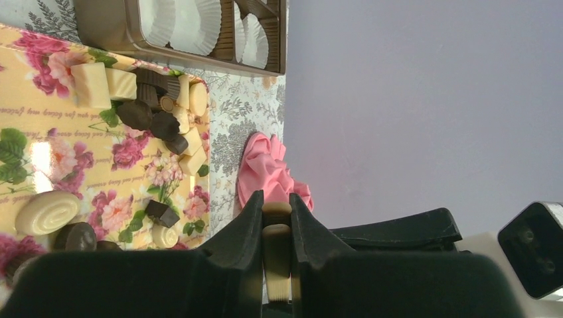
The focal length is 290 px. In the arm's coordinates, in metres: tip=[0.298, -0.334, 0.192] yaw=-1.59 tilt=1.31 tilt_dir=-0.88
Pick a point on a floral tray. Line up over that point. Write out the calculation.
Floral tray: at (71, 150)
Going straight down, the gripper lands at: (50, 171)
Offset right in the picture ≈ 0.017 m
Offset up in the picture ≈ 0.014 m
Picture right, in the arm's axes = (cos(yaw), sin(yaw)) = (cos(-1.59), sin(-1.59)) = (-0.019, -1.000)
Picture up, in the arm's axes = (-sin(yaw), cos(yaw)) = (1.000, -0.019)
Move = offset right × picture right + offset up × picture up = 0.017 × (-0.019, -1.000) + 0.014 × (1.000, -0.019) = (0.014, -0.017) m
New position = tip + move = (0.298, -0.334) + (0.014, -0.017) = (0.312, -0.351) m
Distance to move = √(0.014² + (-0.017)²) = 0.022 m
Lined up already (within 0.02 m)? 0.022 ≥ 0.02, so no
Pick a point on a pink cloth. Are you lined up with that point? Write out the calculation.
Pink cloth: at (264, 175)
Going straight down, the gripper lands at: (50, 171)
Offset right in the picture ≈ 0.290 m
Offset up in the picture ≈ -0.063 m
Picture right, in the arm's axes = (cos(yaw), sin(yaw)) = (cos(-1.59), sin(-1.59)) = (-0.019, -1.000)
Picture up, in the arm's axes = (-sin(yaw), cos(yaw)) = (1.000, -0.019)
Move = offset right × picture right + offset up × picture up = 0.290 × (-0.019, -1.000) + (-0.063) × (1.000, -0.019) = (-0.069, -0.289) m
New position = tip + move = (0.298, -0.334) + (-0.069, -0.289) = (0.229, -0.623) m
Distance to move = √((-0.069)² + (-0.289)²) = 0.297 m
Lined up (within 0.02 m)? 0.297 ≥ 0.02, so no
